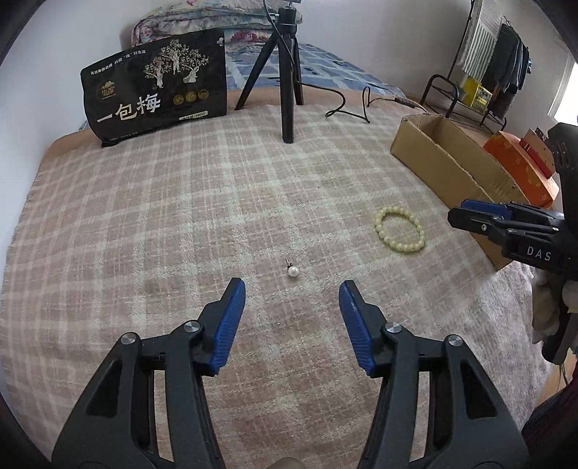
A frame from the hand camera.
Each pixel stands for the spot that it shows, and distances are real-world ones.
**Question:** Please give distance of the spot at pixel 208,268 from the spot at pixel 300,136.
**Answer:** Measured point to point, the spot at pixel 208,268 and the spot at pixel 300,136 are 22.1 cm apart.

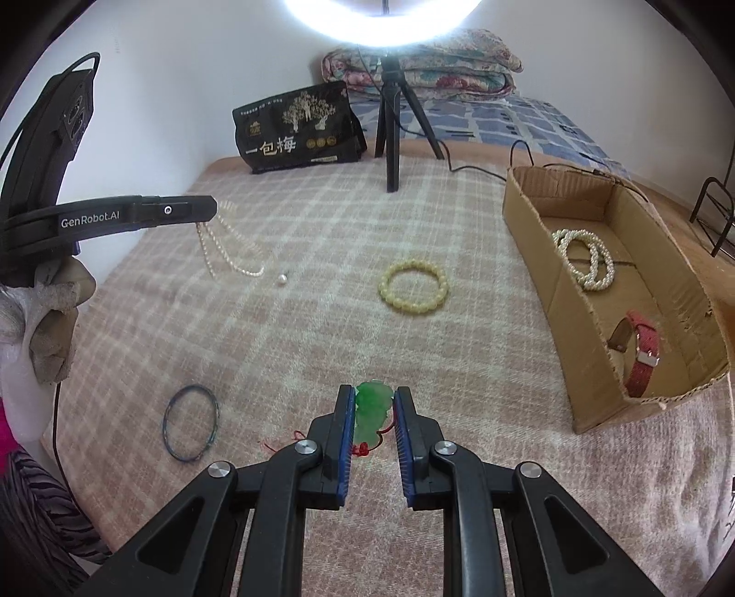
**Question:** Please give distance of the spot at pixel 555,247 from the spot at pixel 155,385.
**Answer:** Measured point to point, the spot at pixel 555,247 and the spot at pixel 155,385 are 36.5 cm apart.

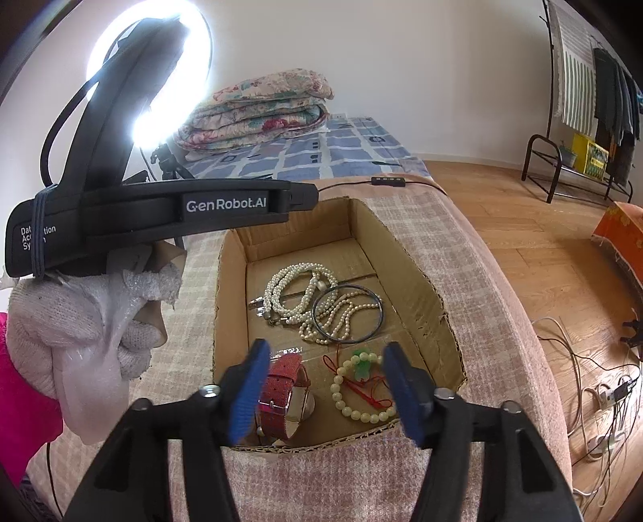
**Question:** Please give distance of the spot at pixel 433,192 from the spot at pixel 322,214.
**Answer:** Measured point to point, the spot at pixel 433,192 and the spot at pixel 322,214 are 26.2 cm apart.

